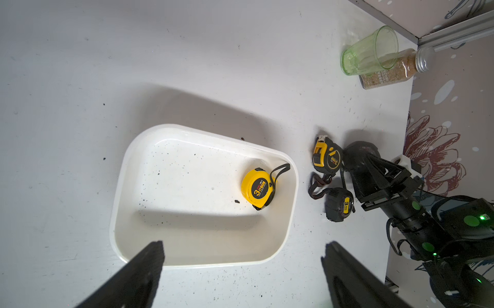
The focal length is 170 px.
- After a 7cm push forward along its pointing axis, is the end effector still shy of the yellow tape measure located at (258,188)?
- yes
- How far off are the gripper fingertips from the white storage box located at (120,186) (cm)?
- 16.2cm
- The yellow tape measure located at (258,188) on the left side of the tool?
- no
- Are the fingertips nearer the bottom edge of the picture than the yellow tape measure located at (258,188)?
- yes
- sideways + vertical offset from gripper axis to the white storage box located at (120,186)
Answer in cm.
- left 13.3cm / down 2.9cm
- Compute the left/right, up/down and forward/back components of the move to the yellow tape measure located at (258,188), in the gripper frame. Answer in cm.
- right 2.4cm / down 10.0cm / forward 17.5cm
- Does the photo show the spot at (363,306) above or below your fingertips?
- below
